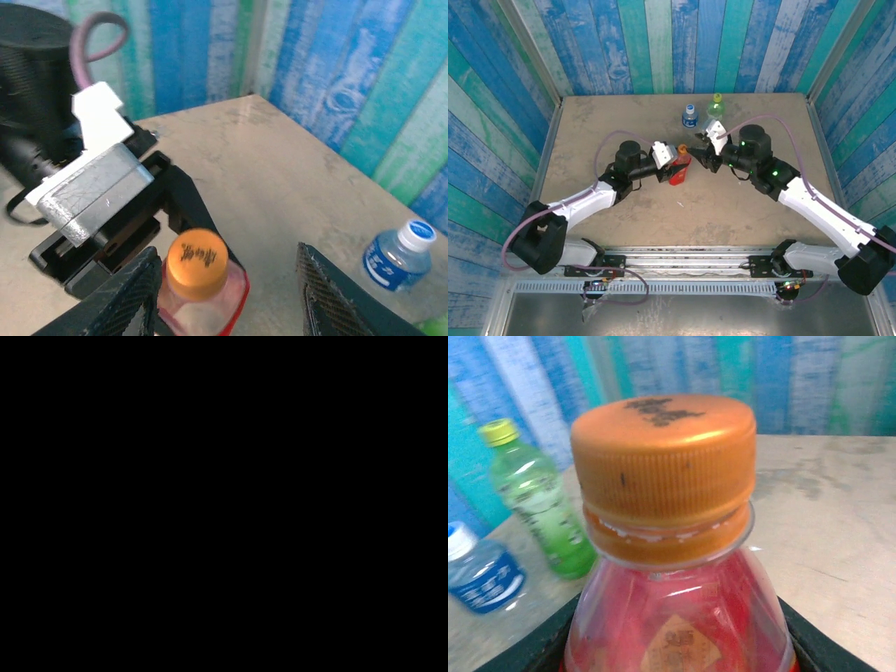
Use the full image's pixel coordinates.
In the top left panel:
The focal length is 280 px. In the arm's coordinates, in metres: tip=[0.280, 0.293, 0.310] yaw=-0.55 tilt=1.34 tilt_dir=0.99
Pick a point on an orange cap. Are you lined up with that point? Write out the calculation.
Orange cap: at (197, 263)
Spot straight below the gripper: (213, 332)
Offset right in the image: about -0.011 m
Offset up in the image: about 0.014 m
Image right, in the arm's axes = (cos(yaw), sin(yaw)) = (cos(-0.55), sin(-0.55)) = (0.853, -0.523)
Image up, in the arm's axes = (-sin(yaw), cos(yaw)) = (0.523, 0.853)
Move = offset right * image right + offset up * image up = -0.011 * (0.853, -0.523) + 0.014 * (0.523, 0.853) = (-0.002, 0.018) m
Target = tip + move = (0.280, 0.293) + (-0.002, 0.018) = (0.278, 0.311) m
Length of the move = sqrt((-0.002)^2 + 0.018^2) = 0.018 m
Lined up (within 0.02 m)? 0.018 < 0.02, so yes
